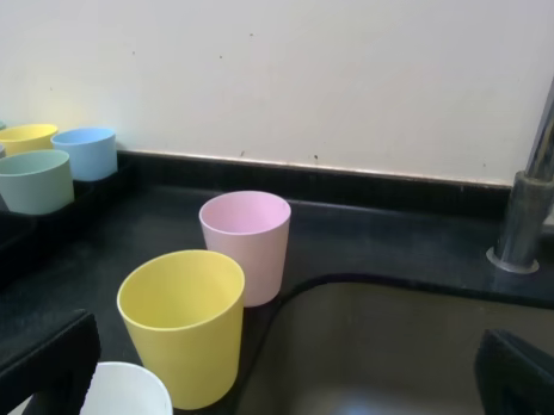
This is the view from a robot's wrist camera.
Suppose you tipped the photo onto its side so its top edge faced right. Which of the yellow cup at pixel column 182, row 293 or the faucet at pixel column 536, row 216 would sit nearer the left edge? the yellow cup
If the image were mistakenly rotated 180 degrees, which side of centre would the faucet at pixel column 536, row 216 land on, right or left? left
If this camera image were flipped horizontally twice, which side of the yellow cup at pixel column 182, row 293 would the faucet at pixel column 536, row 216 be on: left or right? right
